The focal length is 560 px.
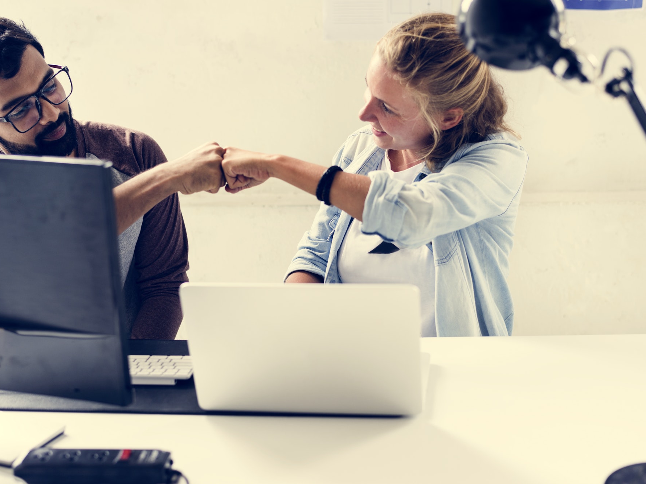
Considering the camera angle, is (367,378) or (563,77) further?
(367,378)

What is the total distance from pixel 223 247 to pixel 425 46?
3.78 ft

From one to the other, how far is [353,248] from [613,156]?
3.54ft

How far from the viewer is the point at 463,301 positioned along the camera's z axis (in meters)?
1.25

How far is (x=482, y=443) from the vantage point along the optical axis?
740 millimetres

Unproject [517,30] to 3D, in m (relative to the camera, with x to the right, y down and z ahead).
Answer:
(0.20, -0.21, 0.57)

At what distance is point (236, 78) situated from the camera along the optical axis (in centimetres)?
192

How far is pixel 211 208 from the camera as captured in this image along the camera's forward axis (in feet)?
6.68

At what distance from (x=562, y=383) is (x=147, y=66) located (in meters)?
1.65

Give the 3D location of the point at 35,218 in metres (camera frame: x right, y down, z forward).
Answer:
(-0.32, -0.03, 0.63)

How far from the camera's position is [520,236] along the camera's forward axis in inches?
77.0

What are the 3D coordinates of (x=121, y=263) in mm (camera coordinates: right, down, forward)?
(-501, 54, 1413)

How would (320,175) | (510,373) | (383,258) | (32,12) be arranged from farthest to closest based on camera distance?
1. (32,12)
2. (383,258)
3. (320,175)
4. (510,373)

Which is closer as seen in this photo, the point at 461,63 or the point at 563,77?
the point at 563,77

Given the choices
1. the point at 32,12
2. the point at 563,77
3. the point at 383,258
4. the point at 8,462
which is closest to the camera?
the point at 563,77

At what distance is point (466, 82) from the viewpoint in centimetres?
119

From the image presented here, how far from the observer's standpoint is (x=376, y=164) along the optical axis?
1.45 metres

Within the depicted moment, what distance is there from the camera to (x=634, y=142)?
1866 millimetres

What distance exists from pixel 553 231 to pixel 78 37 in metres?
1.76

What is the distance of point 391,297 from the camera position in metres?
0.73

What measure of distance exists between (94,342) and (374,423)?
39 centimetres

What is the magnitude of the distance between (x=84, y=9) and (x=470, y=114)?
1.39 metres

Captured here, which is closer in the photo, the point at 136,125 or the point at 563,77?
the point at 563,77
